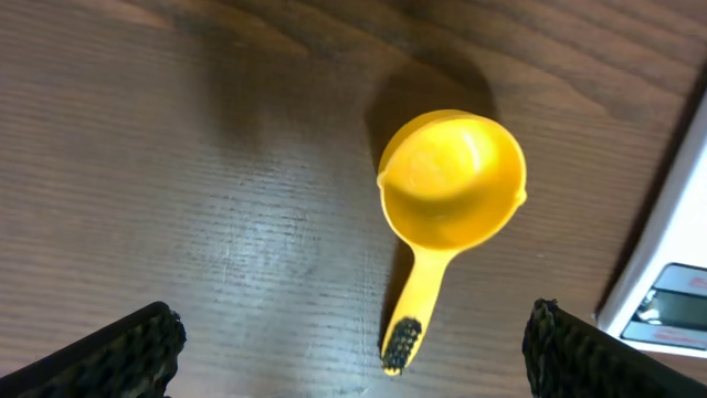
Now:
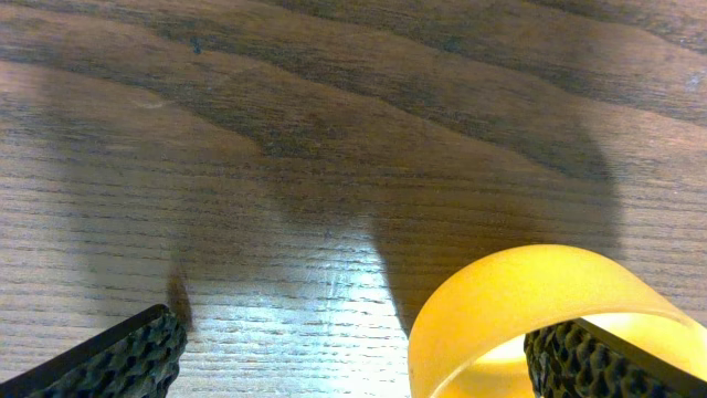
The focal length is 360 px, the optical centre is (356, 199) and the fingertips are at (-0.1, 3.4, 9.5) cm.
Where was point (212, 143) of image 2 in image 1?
[287, 48]
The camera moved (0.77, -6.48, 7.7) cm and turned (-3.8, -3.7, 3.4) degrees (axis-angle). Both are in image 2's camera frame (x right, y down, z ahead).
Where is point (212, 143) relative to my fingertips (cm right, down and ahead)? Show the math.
In image 1: (287, 48)
Lens distortion: small
With the camera's turn undone = (287, 48) rotated by (3.8, 3.7, -3.4) degrees = (299, 25)
Shift in y = 25 − 143 = -118 px
Pixels from centre = 25 − 199 = -174 px
Depth = (focal length × move down − pixels from centre × move ahead) ÷ shift = (360 × (-6.48) − (-174) × 7.7) ÷ (-118) = (-2332.8 − (-1339.8)) ÷ (-118) = -993 ÷ (-118) = 8.4 cm
Right of the camera = (x − centre x) × depth ÷ focal length = (212 − 356) × 8.4 ÷ 360 = -3.4 cm
Down from the camera = (y − centre y) × depth ÷ focal length = (143 − 199) × 8.4 ÷ 360 = -1.3 cm
From the fingertips = (right, down, depth) − fingertips = (-3.4, -1.3, 8.4) − (-0.1, 3.4, 9.5) = (-3.3, -4.7, -1.1) cm
Is that point where the fingertips would close? no
